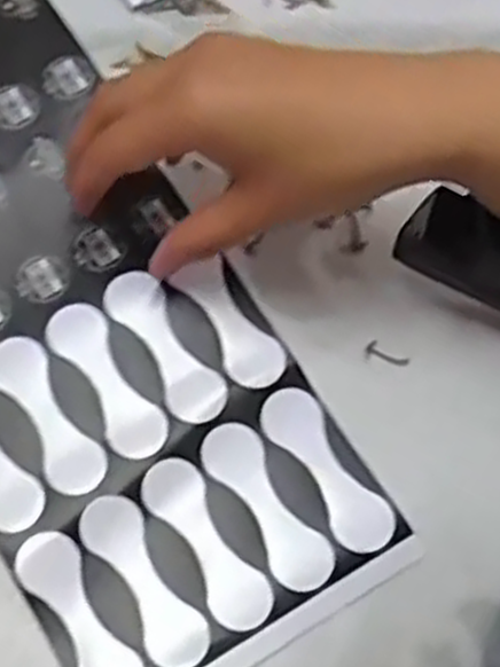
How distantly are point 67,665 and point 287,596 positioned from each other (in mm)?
90

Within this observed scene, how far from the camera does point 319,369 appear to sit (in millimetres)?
381

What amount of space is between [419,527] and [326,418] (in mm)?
57

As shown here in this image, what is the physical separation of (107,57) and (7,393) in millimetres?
170

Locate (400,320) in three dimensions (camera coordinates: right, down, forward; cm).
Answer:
(6.4, -0.4, 39.3)

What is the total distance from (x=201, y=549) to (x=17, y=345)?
115mm

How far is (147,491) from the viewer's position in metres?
0.35

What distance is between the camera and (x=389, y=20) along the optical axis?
0.45m

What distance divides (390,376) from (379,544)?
0.238 ft

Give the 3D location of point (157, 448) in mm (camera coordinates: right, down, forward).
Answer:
(-38, 48, 358)

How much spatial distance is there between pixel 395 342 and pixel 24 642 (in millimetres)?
198

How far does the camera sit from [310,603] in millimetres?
342

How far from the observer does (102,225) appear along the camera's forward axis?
0.40m

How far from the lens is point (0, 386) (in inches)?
14.20

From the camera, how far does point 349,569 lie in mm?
349

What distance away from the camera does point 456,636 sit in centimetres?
34.6

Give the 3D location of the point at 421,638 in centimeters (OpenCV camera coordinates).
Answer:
(6.6, 12.0, 34.4)

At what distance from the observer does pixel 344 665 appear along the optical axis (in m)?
0.34
